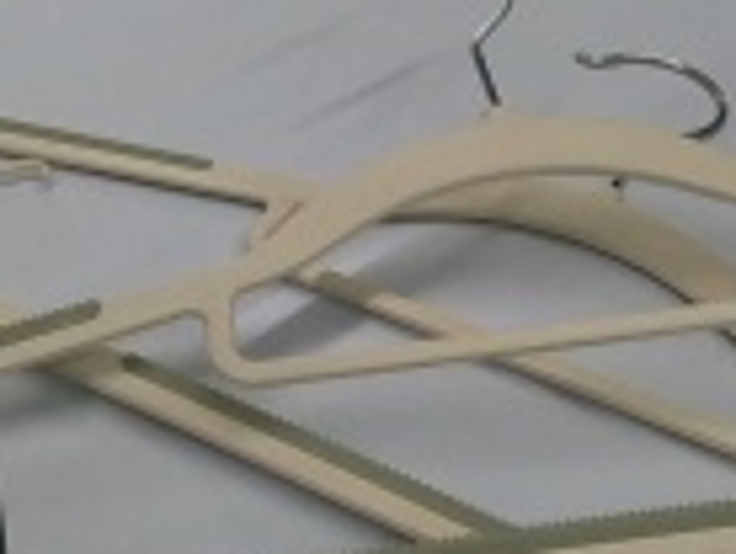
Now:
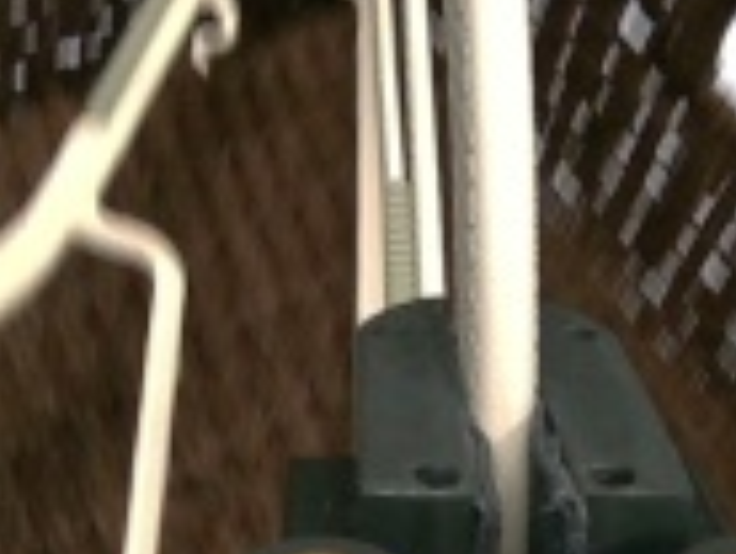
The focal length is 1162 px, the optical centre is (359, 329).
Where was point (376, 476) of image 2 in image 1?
on the gripper
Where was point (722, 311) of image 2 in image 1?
out of view
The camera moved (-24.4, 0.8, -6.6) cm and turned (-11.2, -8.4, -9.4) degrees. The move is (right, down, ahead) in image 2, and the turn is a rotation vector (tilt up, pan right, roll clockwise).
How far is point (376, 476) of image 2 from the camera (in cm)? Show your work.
In image 1: it moves with the camera, so can't triangulate
Depth by eye ≈ 8.1 cm
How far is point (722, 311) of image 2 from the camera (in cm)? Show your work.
In image 1: out of view, so can't triangulate
Depth by eye ≈ 27.0 cm
